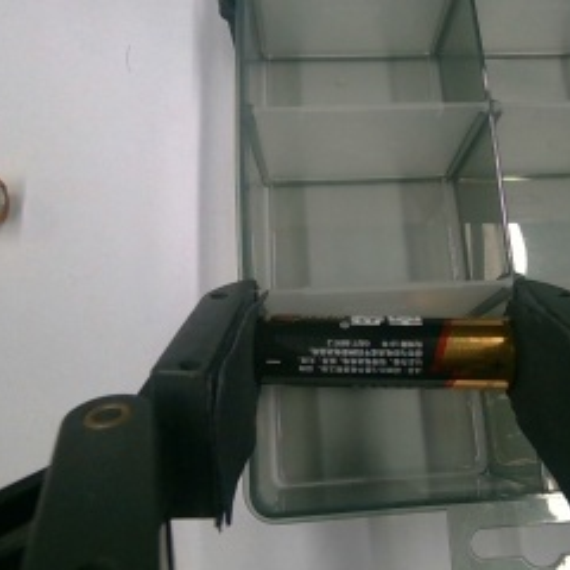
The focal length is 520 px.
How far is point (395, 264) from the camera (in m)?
0.167
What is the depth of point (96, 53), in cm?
18.4
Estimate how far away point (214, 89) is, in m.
0.182
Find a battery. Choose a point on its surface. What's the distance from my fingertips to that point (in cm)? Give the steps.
Where the fingertips would meet: at (379, 315), depth ≈ 11.2 cm
Battery: at (317, 350), depth ≈ 8.3 cm
Forward = object depth − fingertip depth = 8.3 − 11.2 = -2.9 cm
Right of the fingertips ≈ -1.2 cm
Down from the fingertips ≈ 0.4 cm
Straight-line distance = √(forward² + right² + down²) = √((-2.9)² + (-1.2)² + 0.4²) = 3.2 cm
